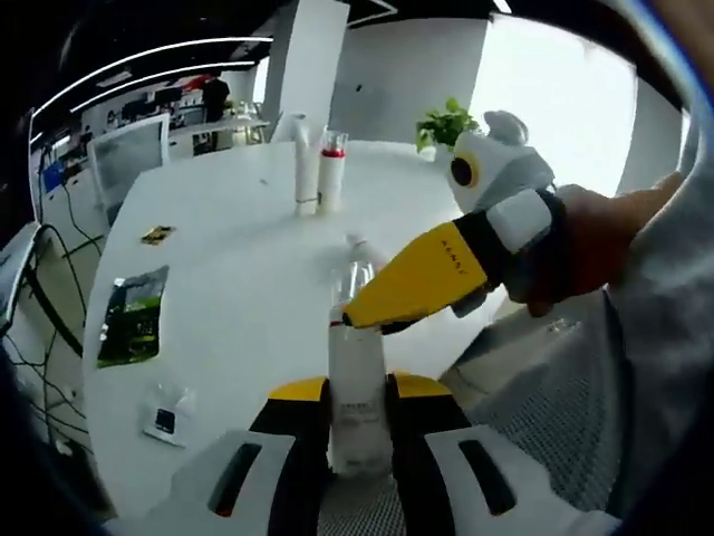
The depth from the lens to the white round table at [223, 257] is 31.5 centimeters.
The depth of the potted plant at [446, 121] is 93.0 centimeters.
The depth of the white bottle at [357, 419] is 8.7 centimeters.
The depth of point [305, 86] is 213.9 centimeters.
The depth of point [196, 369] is 18.0 centimeters.
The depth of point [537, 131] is 152.8 centimeters.
